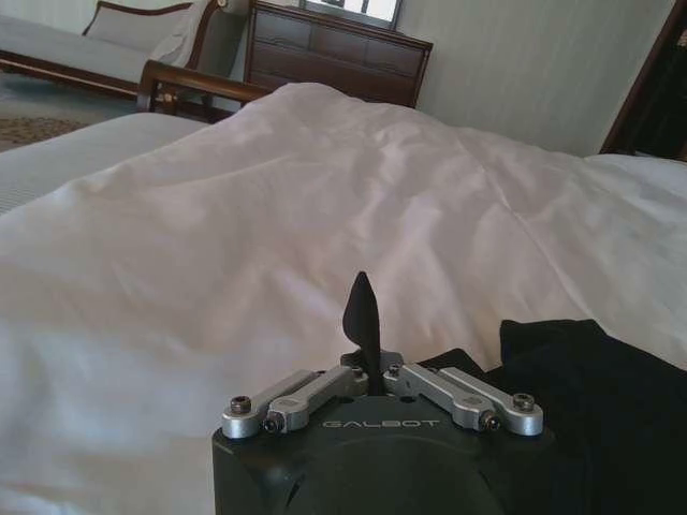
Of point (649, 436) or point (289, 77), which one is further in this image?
point (289, 77)

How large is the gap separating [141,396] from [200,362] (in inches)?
1.34

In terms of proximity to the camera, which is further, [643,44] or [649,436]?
[643,44]

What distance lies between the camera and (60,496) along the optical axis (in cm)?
15.7

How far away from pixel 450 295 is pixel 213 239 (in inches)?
7.71

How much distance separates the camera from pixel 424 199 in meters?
0.563

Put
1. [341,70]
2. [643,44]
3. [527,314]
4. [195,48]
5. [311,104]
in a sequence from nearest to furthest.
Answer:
1. [527,314]
2. [311,104]
3. [195,48]
4. [341,70]
5. [643,44]

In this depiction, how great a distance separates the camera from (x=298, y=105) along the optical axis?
101.1 centimetres

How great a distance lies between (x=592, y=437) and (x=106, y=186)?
0.384 m

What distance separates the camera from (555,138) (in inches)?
130.62

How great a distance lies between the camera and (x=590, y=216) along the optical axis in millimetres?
703

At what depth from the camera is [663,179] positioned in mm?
1204

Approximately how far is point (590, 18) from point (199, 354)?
3.705m

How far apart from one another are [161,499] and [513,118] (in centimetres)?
360.2

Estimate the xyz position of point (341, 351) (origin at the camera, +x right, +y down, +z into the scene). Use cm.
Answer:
(-0.2, 5.7, 27.5)

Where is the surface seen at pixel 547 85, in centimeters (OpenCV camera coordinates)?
(151.6, -133.8, 314.7)

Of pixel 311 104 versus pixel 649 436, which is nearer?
pixel 649 436

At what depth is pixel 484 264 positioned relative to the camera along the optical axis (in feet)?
1.404

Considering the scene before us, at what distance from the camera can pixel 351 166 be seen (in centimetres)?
62.3

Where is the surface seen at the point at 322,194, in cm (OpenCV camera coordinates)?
(-2.7, -8.1, 50.1)

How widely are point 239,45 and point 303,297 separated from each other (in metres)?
3.121

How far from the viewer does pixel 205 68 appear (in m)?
2.625

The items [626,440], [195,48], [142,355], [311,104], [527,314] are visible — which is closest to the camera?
[142,355]
